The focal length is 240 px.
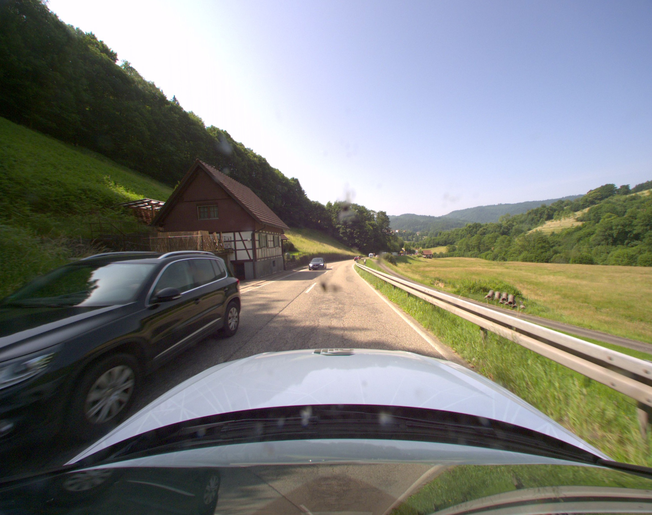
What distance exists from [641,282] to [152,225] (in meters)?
93.2

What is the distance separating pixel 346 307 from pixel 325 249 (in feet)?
191

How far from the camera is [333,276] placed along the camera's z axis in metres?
19.1

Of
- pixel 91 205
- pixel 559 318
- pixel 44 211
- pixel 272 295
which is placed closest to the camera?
pixel 272 295

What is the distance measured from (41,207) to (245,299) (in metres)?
16.5

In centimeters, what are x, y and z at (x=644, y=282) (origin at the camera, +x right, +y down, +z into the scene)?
(7206, 605, 5592)

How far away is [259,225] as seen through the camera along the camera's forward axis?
60.6 feet

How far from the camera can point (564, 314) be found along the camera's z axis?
114ft

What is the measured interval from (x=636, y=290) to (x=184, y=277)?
231 feet

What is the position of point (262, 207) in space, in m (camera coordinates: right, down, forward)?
(-6.40, -4.57, 22.99)

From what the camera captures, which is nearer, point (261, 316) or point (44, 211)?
point (261, 316)

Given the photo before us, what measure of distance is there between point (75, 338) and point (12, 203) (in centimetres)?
1789

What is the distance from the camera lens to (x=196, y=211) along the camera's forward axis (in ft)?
57.8

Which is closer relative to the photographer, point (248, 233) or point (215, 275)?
point (215, 275)

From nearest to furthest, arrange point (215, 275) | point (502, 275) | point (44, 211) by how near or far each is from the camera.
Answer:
1. point (215, 275)
2. point (44, 211)
3. point (502, 275)

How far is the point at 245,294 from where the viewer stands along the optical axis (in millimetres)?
5534

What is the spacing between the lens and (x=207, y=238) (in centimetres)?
1456

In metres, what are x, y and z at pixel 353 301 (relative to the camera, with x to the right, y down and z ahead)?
(0.77, 1.53, 8.36)

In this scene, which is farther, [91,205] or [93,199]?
[93,199]

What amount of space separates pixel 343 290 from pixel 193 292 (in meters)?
8.04

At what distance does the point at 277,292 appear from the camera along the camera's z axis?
10599mm

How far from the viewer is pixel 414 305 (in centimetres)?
668

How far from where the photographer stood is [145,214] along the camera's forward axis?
1925cm
